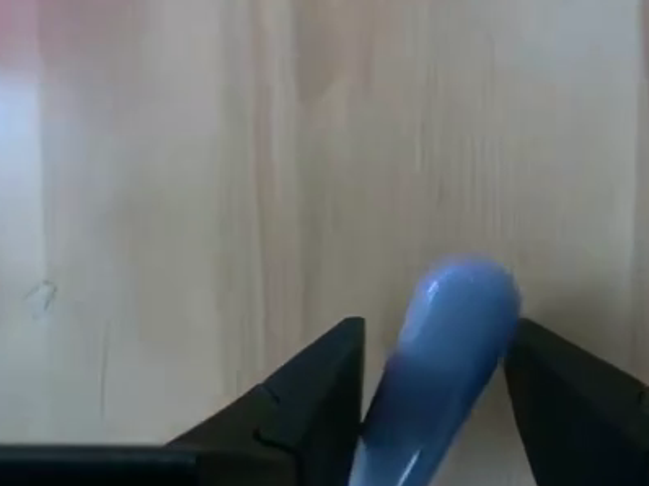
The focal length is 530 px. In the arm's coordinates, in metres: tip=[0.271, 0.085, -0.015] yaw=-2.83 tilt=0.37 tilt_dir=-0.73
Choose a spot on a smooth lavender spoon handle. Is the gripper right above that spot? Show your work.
Smooth lavender spoon handle: at (463, 310)
Spot straight below the gripper: (445, 342)
Offset right in the picture ≈ 0.005 m
Offset up in the picture ≈ 0.010 m
Picture right, in the arm's axes = (cos(yaw), sin(yaw)) = (cos(-2.83), sin(-2.83)) = (-0.952, -0.307)
Picture up, in the arm's axes = (-sin(yaw), cos(yaw)) = (0.307, -0.952)
Move = offset right · picture right + offset up · picture up = 0.005 · (-0.952, -0.307) + 0.010 · (0.307, -0.952) = (-0.002, -0.011) m
Target = tip + move = (0.271, 0.085) + (-0.002, -0.011) = (0.269, 0.074) m
Length of the move = √((-0.002)² + (-0.011)²) = 0.011 m
Lined up (within 0.02 m)? 0.011 < 0.02, so yes
